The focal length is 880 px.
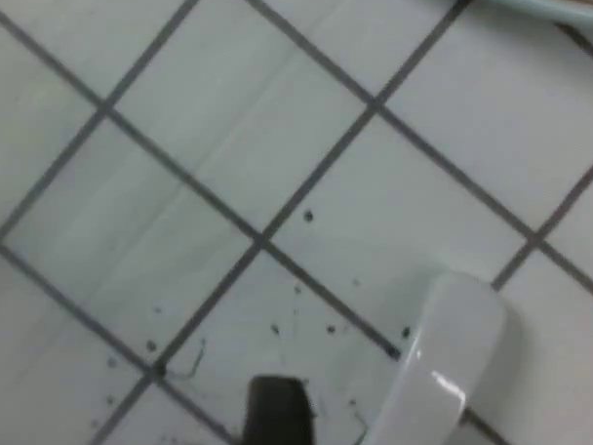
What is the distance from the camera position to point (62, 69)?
7.83 inches

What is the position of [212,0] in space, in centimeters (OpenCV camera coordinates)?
(-1.9, -5.1, 20.2)

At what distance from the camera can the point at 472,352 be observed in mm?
206

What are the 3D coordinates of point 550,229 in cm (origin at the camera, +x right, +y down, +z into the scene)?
(5.8, 0.2, 21.1)

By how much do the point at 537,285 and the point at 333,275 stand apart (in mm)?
47

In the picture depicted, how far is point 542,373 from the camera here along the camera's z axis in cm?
21.3

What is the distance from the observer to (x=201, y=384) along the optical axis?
205 mm

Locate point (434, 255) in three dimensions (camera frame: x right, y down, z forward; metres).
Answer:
(0.032, 0.008, 0.209)

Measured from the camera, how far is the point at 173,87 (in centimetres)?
20.2

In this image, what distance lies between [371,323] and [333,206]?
0.029 metres

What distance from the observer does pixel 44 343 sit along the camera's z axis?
201 mm

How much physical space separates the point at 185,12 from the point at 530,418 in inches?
4.84

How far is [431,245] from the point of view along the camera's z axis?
20.9 cm

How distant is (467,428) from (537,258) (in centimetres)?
4.3

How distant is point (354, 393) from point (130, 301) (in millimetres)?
56

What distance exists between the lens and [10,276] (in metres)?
0.200

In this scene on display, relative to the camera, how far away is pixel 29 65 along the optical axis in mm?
198

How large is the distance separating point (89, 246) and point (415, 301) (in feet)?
0.252
